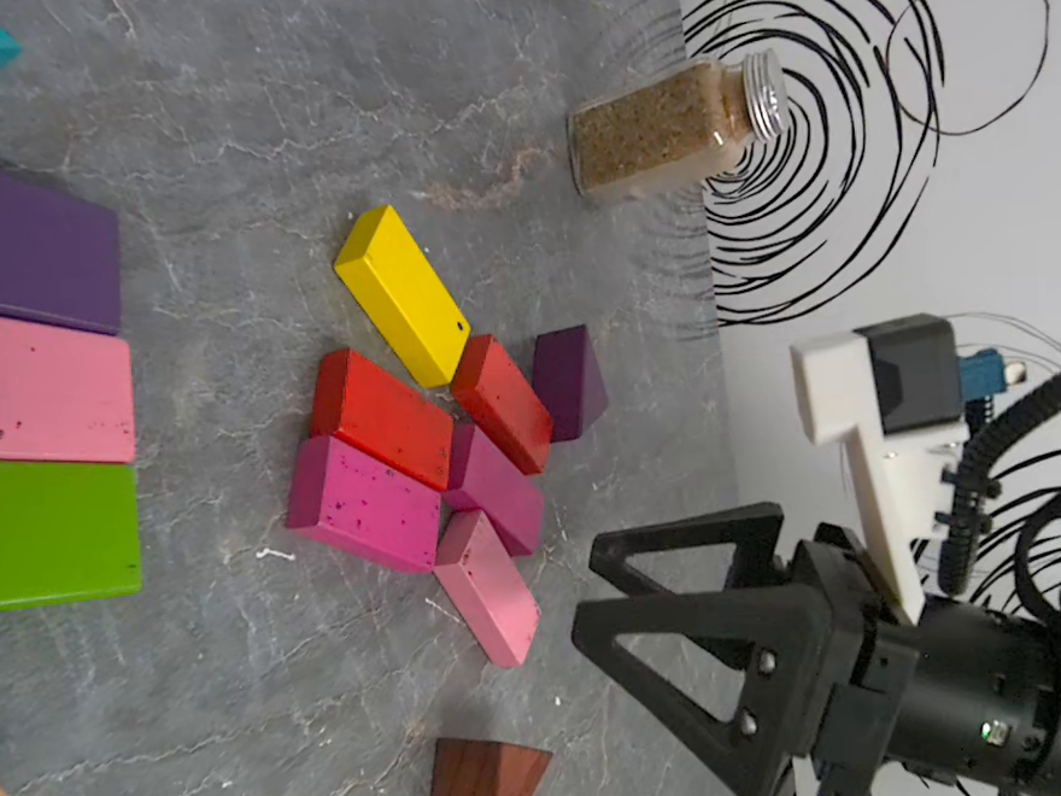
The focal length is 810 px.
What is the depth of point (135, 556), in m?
0.195
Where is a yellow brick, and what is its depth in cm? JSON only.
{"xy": [380, 263], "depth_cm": 28.8}
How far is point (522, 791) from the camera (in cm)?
30.5
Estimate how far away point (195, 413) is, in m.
0.233
